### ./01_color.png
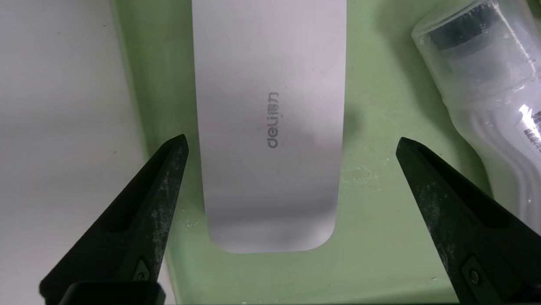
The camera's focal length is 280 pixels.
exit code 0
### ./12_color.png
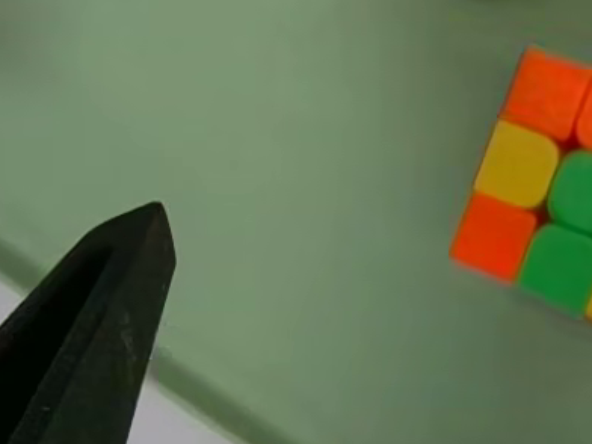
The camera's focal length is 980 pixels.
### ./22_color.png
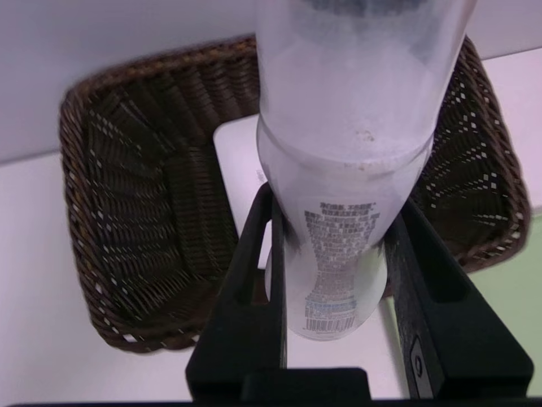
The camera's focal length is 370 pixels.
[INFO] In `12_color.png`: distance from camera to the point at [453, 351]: 295 millimeters.
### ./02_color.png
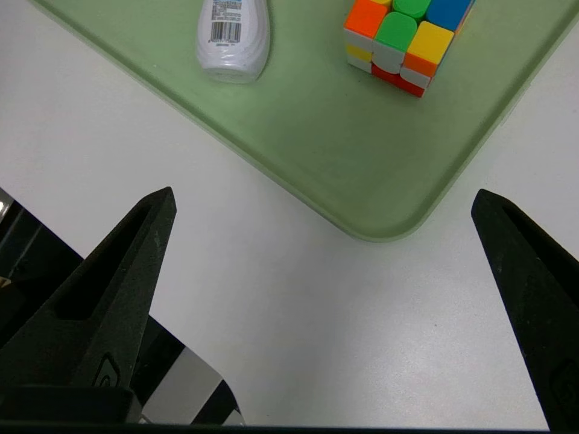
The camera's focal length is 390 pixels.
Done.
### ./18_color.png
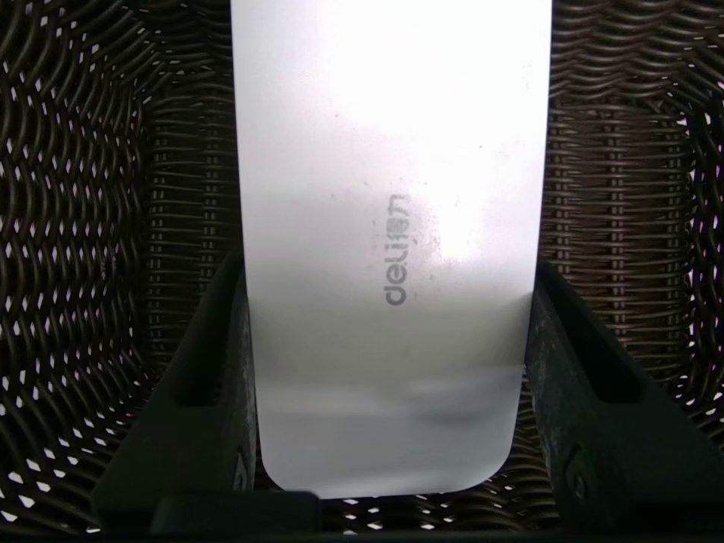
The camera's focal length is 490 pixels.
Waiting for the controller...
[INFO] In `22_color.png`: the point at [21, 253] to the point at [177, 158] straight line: 173 millimeters.
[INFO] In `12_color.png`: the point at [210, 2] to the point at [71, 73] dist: 55 millimeters.
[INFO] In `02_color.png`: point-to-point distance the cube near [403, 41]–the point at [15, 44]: 314 millimeters.
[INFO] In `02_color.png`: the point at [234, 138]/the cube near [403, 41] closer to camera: The cube near [403, 41].
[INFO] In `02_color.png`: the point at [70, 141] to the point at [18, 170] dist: 55 millimeters.
